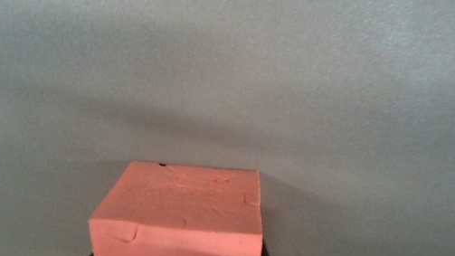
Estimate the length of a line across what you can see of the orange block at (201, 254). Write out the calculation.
Real span ≈ 5.9 cm
Edges: (94, 254), (260, 254)
Apparent span = 260 − 94 = 166 px
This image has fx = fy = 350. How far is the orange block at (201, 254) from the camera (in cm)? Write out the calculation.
Depth = focal length × real span / apparent span = 350 × 5.9 / 166 = 12.4 cm
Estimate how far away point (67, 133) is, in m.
0.17
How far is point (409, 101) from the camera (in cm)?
14.9
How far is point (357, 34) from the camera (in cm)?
14.4
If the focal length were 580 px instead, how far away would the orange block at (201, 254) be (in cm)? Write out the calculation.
Depth = focal length × real span / apparent span = 580 × 5.9 / 166 = 20.6 cm
